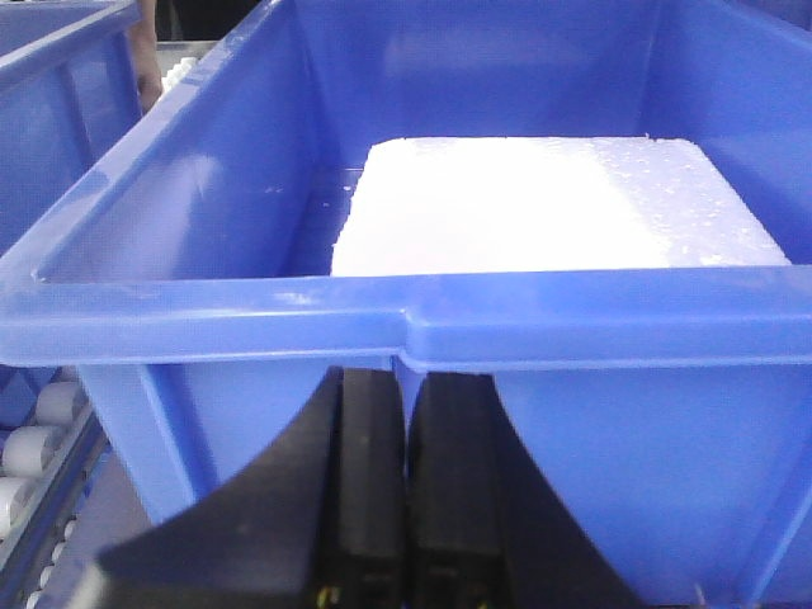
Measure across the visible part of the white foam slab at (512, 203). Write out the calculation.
Actual size ≈ 24.5 cm
Endpoints: (350, 208), (739, 197)
Apparent size = √((739 - 350)² + (208 - 197)²) = 389 px
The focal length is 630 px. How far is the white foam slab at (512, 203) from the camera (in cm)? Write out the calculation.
Depth = focal length × actual size / apparent size = 630 × 24.5 / 389 = 39.7 cm
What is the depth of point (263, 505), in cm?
7.5
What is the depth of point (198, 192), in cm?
29.3
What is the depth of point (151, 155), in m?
0.246
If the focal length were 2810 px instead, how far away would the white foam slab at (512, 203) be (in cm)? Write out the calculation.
Depth = focal length × actual size / apparent size = 2810 × 24.5 / 389 = 177.0 cm
